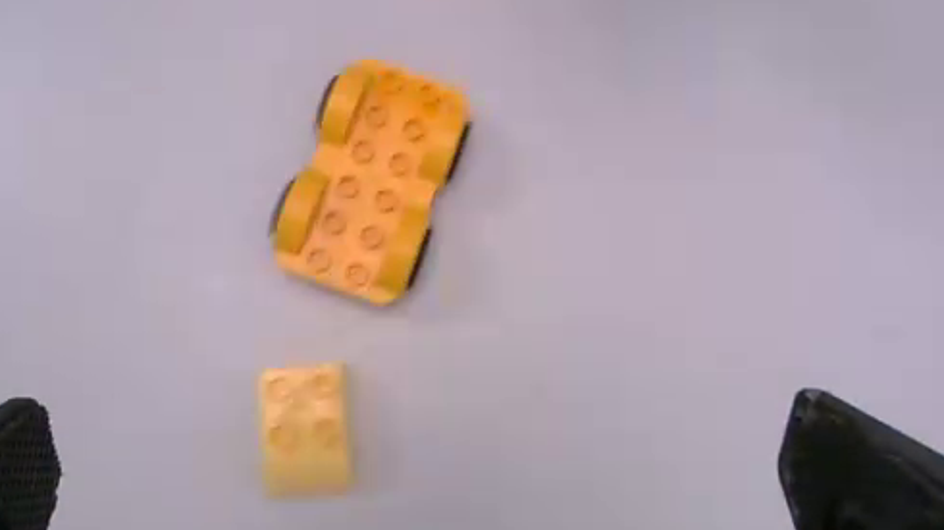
Prompt: How far sideways must you move the gripper to be aligned with the yellow vehicle near (351, 230)? Use centimetres.
Response: left by 2.5

Prompt: Compute the distance along the gripper's forward axis from the finger tips to the yellow vehicle near (351, 230). Use centimetres.
Response: 18.3

